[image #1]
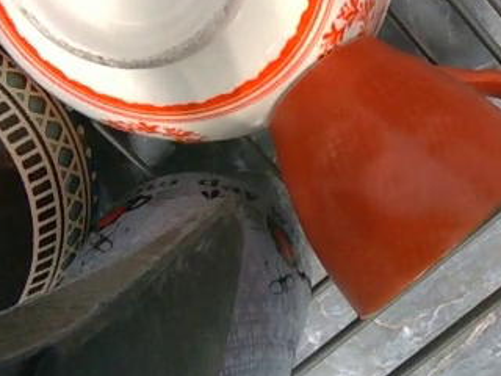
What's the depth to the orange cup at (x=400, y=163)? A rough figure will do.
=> 148 millimeters.
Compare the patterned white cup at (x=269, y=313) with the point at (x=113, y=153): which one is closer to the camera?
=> The patterned white cup at (x=269, y=313).
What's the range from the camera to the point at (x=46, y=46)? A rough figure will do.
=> 162 millimeters.
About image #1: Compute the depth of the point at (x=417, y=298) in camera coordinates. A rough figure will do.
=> 253 millimeters.
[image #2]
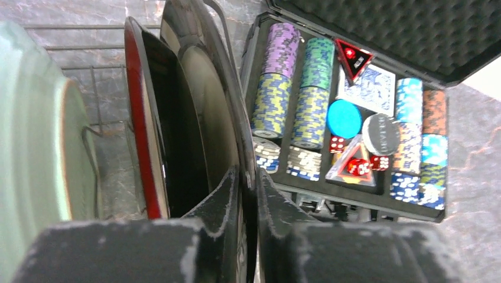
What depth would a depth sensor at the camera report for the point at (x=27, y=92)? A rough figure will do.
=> 121 millimeters.
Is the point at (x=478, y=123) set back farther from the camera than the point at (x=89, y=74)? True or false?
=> True.
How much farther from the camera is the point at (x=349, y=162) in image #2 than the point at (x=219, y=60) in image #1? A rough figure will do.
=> 164 millimeters.
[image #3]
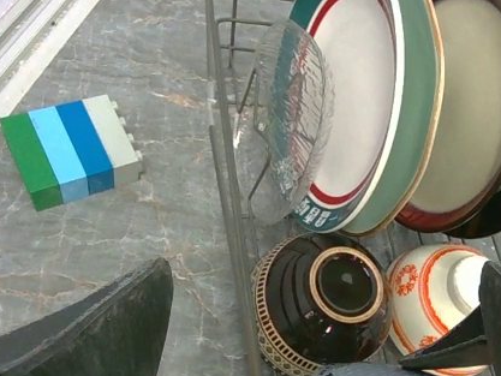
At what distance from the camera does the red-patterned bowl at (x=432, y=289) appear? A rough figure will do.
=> 364 millimeters.
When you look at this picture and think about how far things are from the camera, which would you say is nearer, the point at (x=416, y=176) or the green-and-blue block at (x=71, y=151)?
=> The point at (x=416, y=176).
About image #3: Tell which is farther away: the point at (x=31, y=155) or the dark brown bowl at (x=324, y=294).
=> The point at (x=31, y=155).
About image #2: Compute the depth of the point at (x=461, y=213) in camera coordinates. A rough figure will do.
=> 457 millimeters.
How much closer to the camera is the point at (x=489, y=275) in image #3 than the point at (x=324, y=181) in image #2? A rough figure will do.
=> 171 millimeters.
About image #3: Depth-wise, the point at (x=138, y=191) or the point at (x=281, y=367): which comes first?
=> The point at (x=281, y=367).
